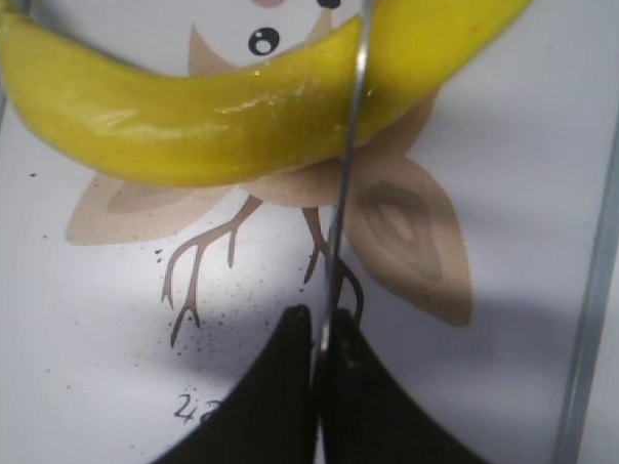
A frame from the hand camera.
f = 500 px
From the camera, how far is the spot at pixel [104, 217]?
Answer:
Around 17 centimetres.
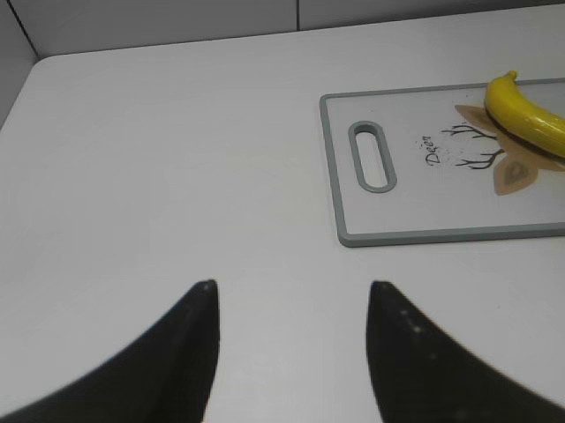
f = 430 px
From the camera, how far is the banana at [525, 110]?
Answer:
Around 45 centimetres.
